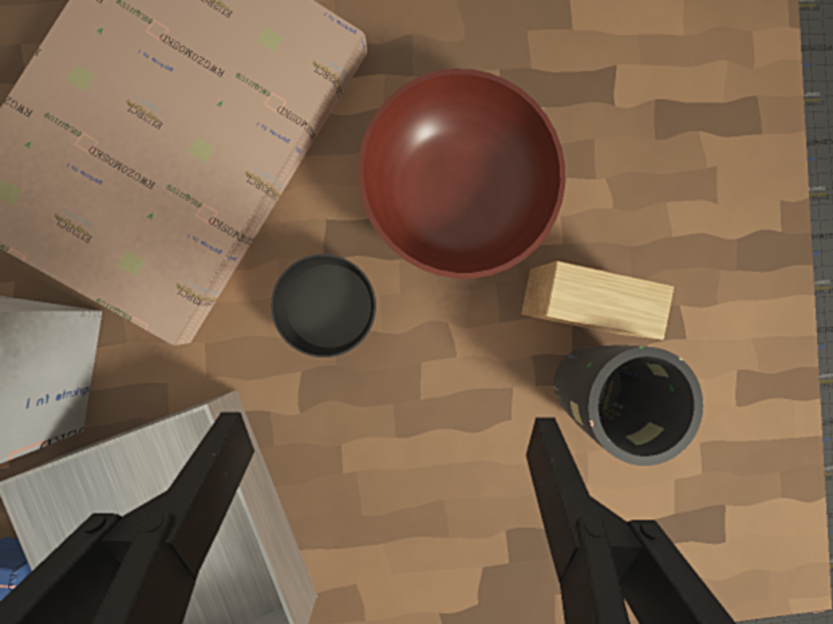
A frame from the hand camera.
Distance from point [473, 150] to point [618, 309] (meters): 0.126
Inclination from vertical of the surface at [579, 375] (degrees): 5
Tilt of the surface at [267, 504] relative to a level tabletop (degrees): 90
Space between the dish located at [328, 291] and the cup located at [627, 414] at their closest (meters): 0.115
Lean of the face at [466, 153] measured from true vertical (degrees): 89
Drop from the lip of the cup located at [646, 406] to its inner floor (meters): 0.054
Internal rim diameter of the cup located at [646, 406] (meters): 0.049
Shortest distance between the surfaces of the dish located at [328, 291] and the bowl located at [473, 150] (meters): 0.022
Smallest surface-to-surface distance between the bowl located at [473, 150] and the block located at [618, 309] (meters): 0.011
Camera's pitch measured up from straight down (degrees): 2
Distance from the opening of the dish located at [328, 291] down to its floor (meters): 0.014
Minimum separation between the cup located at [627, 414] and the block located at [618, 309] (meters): 0.006
